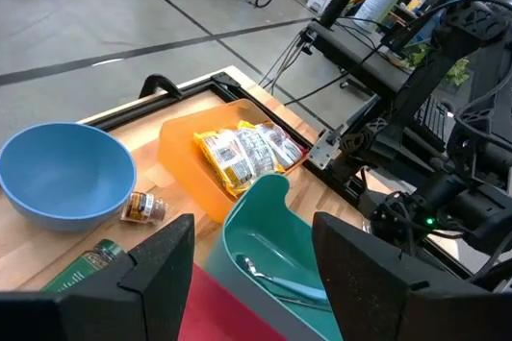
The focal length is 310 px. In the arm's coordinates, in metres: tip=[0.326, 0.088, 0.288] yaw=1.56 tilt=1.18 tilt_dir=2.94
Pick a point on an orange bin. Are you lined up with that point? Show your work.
Orange bin: at (182, 158)
Spot straight below the gripper: below the picture
Gap right in the picture ≈ 0.028 m
Gap up in the picture ≈ 0.301 m
Picture right, in the arm's axes = (cos(yaw), sin(yaw)) = (cos(1.56), sin(1.56)) = (0.011, 1.000)
Picture up, in the arm's axes = (-sin(yaw), cos(yaw)) = (-1.000, 0.011)
Move = gap right × picture right + gap up × picture up = 0.028 × (0.011, 1.000) + 0.301 × (-1.000, 0.011) = (-0.301, 0.031) m
Target = tip + move = (0.326, 0.088) + (-0.301, 0.031) = (0.025, 0.119) m
Distance to move = √((-0.301)² + 0.031²) = 0.303 m
Lined up (within 0.02 m)? 0.303 ≥ 0.02, so no
